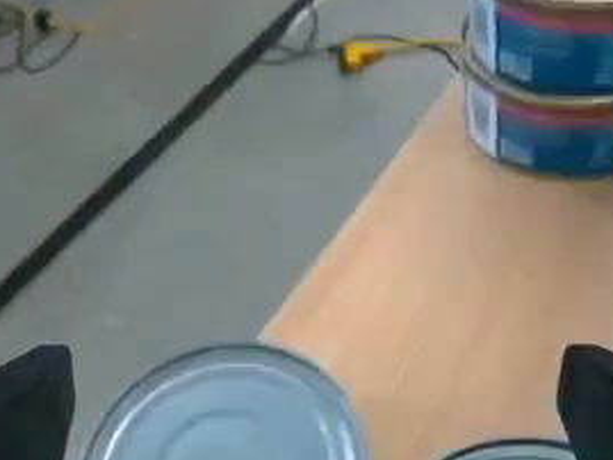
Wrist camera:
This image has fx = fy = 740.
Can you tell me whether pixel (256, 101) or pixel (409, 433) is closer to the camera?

Pixel (409, 433).

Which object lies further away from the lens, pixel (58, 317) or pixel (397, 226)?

Pixel (58, 317).

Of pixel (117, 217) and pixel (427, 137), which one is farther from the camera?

Pixel (117, 217).

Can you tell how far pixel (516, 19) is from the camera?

Approx. 25 cm.

